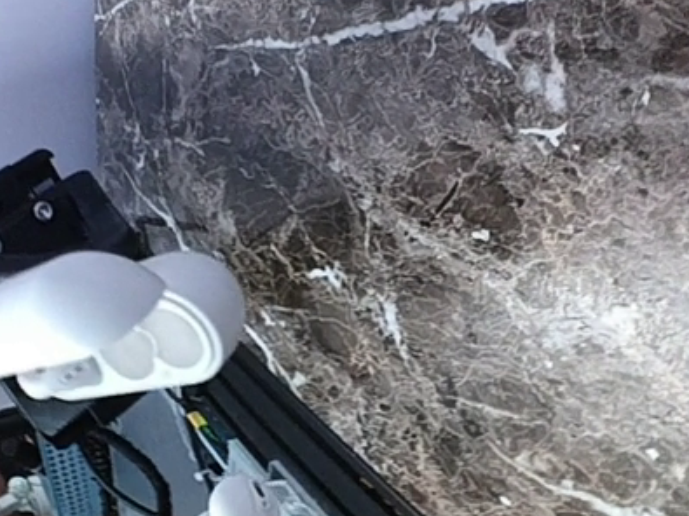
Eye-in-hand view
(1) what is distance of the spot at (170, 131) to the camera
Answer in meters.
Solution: 0.409 meters
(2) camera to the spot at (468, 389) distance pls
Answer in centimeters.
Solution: 22.9 centimeters
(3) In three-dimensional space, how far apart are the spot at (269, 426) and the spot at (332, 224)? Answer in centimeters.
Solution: 15.5 centimeters
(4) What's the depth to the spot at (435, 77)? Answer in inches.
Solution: 8.4 inches
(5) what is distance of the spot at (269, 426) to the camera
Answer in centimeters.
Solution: 36.7 centimeters
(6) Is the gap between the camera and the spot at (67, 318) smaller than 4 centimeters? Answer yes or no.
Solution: no
